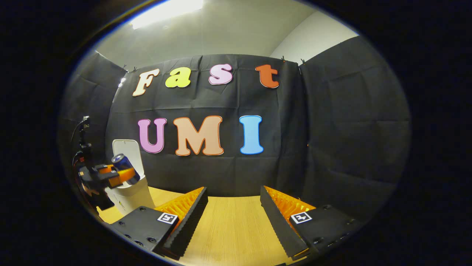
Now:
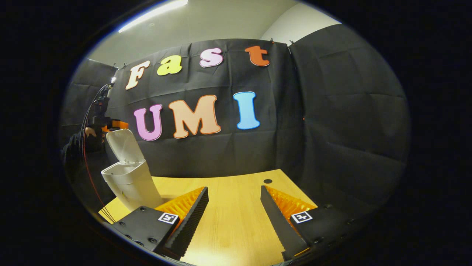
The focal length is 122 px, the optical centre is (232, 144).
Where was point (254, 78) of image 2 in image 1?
[262, 101]
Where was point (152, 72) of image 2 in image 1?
[160, 82]
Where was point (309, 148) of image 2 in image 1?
[310, 175]
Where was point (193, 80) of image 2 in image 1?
[200, 97]
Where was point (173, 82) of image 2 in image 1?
[180, 97]
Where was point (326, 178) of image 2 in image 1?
[324, 204]
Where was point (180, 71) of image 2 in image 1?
[188, 86]
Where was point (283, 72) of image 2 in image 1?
[292, 95]
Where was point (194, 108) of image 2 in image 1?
[199, 127]
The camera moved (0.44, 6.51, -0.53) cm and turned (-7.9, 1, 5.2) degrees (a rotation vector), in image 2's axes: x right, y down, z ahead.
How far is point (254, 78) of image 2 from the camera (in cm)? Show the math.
Match in image 1: (262, 101)
Lens distortion: too large to triangulate
Depth ≈ 74.3 cm
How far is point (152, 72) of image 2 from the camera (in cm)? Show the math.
Match in image 1: (160, 82)
Lens distortion: too large to triangulate
Depth ≈ 71.1 cm
